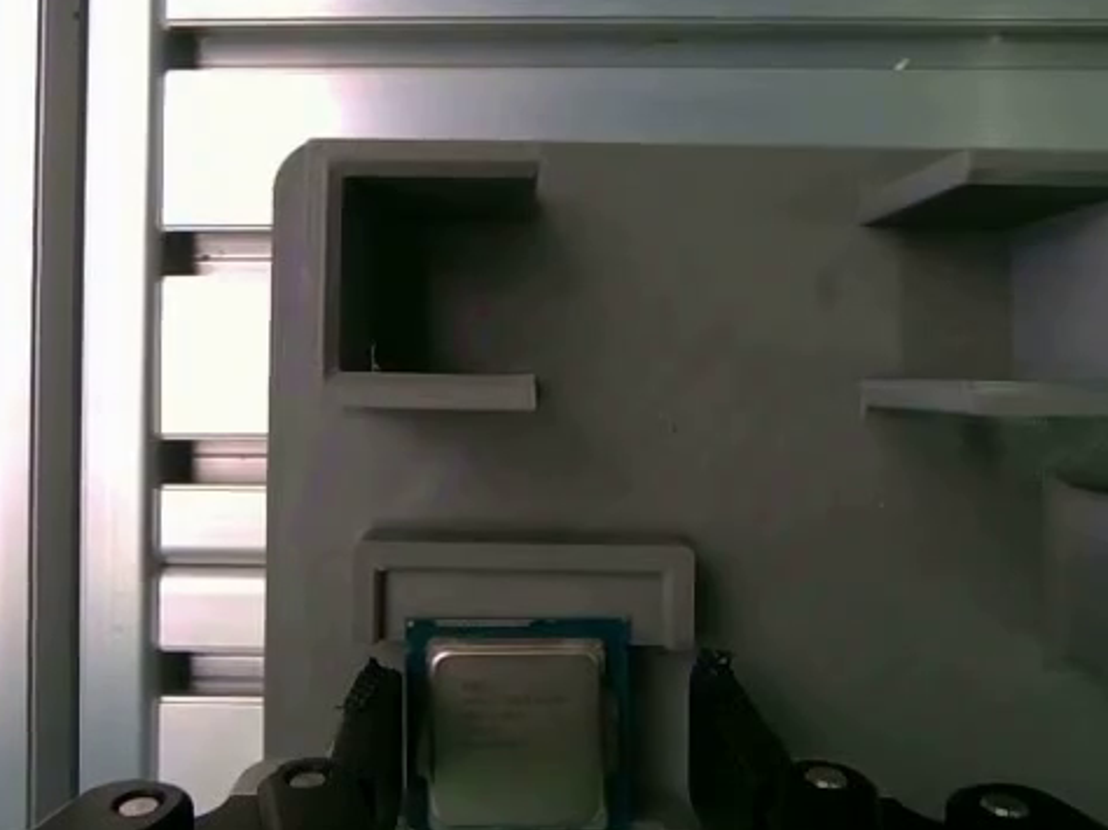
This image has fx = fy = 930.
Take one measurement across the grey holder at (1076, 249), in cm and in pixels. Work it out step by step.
Physical size ≈ 3.7 cm
Edges: (1030, 155), (1030, 415)
Apparent size = 415 - 155 = 260 px
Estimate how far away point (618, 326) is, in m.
0.169
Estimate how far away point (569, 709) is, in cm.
15.2
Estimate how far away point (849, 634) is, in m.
0.167
